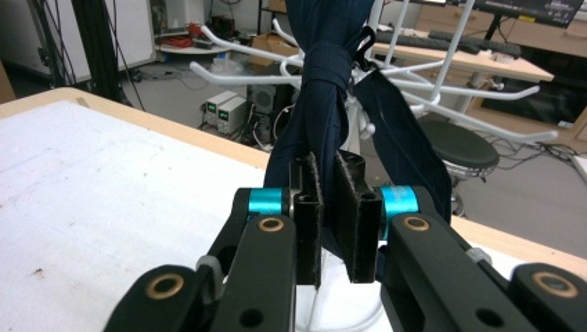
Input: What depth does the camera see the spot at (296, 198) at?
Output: 0.08 metres
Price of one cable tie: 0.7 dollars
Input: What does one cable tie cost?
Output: One cable tie costs 0.7 dollars.
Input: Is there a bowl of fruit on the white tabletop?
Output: No, there is no bowl of fruit on the tabletop.
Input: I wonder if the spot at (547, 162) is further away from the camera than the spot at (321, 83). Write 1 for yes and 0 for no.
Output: 1
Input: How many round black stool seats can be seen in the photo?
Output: There is one round black stool seat.
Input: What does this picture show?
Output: A black robotic gripper with teal parts is at a knotted strip of dark navy fabric hanging by a white rack, over a white-topped table in a cluttered workspace.
